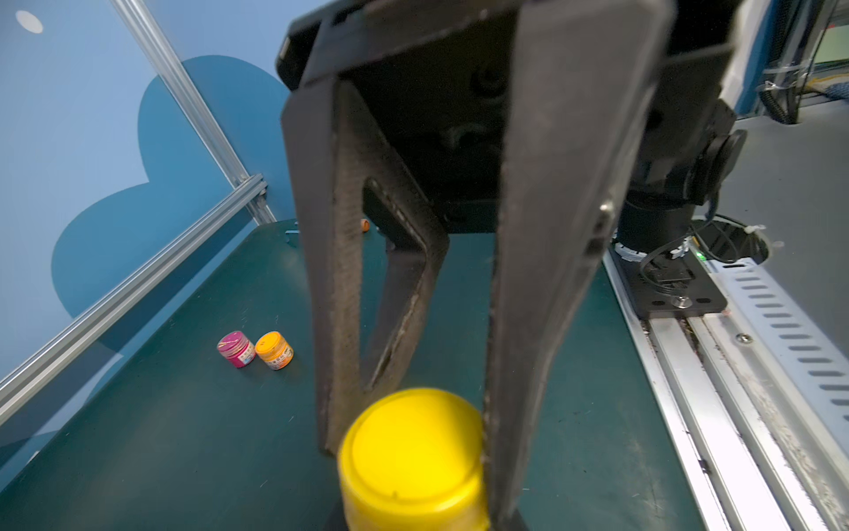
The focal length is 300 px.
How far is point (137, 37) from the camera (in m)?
0.51
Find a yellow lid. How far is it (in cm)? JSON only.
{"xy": [411, 469], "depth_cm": 6.3}
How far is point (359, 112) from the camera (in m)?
0.07
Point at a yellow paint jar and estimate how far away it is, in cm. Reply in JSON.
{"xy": [275, 352], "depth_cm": 35.2}
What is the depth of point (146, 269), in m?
0.48
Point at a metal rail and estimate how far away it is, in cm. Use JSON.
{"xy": [122, 295], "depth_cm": 44.6}
